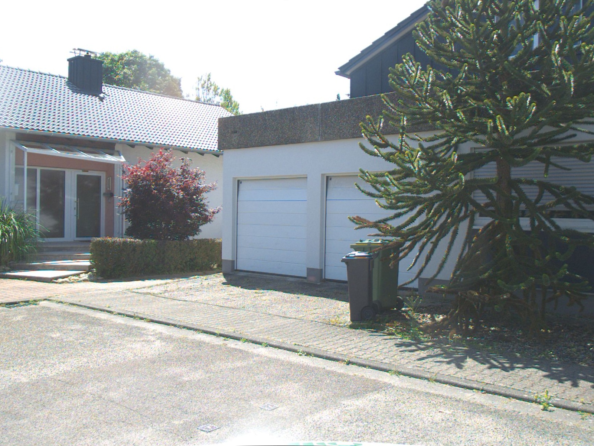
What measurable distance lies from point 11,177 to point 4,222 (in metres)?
1.95

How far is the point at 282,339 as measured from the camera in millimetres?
7334

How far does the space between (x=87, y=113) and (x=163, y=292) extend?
1050 centimetres

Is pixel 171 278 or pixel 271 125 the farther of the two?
pixel 171 278

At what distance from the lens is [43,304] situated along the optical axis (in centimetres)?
1061

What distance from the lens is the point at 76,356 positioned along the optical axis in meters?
6.57

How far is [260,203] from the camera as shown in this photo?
45.6 feet

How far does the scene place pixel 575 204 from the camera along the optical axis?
8.18 metres

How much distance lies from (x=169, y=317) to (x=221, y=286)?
3324mm

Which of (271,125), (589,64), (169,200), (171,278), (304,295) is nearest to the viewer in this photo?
(589,64)

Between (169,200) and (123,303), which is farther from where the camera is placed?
(169,200)

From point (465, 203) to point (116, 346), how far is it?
512 cm

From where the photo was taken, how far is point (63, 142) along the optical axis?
17.6 m

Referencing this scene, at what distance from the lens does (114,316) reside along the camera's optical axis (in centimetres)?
923

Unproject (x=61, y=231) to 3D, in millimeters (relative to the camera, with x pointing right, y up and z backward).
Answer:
(-7070, -241, -17850)

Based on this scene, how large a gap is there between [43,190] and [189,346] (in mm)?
15017

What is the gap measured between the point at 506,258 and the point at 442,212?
41.7 inches

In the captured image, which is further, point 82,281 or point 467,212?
point 82,281

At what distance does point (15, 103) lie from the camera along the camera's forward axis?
17.8 meters

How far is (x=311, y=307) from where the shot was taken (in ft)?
31.9

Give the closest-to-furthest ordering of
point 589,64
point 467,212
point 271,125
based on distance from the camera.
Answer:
1. point 589,64
2. point 467,212
3. point 271,125

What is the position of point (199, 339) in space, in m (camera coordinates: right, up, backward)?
(-1.23, -1.40, -7.53)

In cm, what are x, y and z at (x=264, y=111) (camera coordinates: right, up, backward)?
(-73, 243, -1368)
